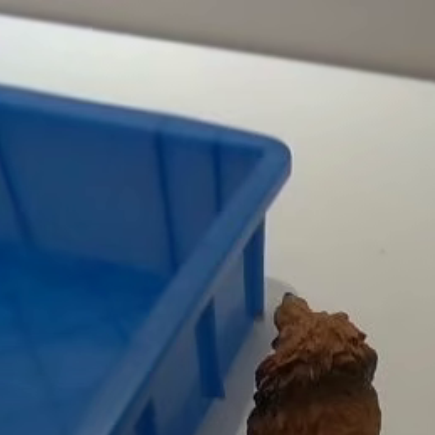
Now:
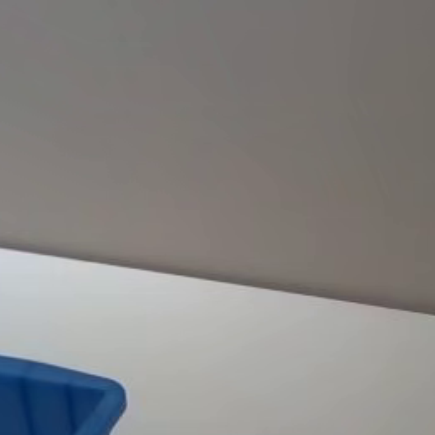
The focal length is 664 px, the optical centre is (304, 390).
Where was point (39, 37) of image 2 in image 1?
out of view
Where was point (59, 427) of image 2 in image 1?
[201, 204]
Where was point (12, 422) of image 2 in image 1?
[143, 198]
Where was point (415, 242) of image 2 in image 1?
out of view
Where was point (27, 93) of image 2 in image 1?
out of view
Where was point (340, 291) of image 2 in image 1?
out of view
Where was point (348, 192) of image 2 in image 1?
out of view
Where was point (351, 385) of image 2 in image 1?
out of view
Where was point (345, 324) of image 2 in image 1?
out of view
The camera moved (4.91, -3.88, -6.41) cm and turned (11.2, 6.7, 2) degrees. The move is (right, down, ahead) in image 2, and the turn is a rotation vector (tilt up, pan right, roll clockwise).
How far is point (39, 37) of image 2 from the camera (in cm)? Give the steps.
In image 1: out of view, so can't triangulate
Estimated depth ~ 48.6 cm
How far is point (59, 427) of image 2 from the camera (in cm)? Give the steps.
In image 1: (201, 204)
Lens distortion: small
With the camera's turn undone = (201, 204) rotated by (-11.2, -6.7, -2) degrees = (120, 341)
Disparity in y = 341 - 427 = -86 px
Pixels from centre = 341 - 390 = -49 px
Depth = (focal length * move down - pixels from centre * move ahead) / disparity = (664 * (-3.88) - (-49) * (-6.41)) / (-86) = (-2576.32 - 314.09) / (-86) = -2890.41 / (-86) = 33.6 cm
